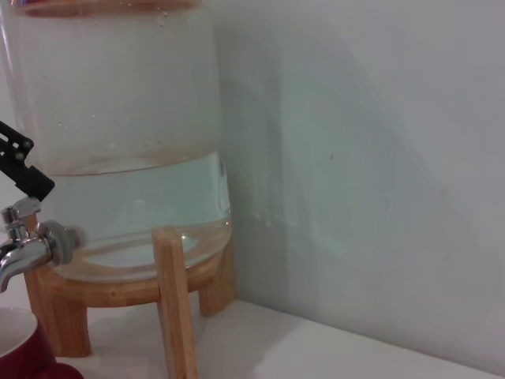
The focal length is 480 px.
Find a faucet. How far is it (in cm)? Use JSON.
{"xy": [51, 244], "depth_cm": 33.5}
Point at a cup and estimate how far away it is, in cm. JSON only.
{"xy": [27, 358], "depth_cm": 30.2}
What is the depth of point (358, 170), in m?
0.412
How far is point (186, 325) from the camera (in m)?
0.319
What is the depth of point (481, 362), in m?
0.402
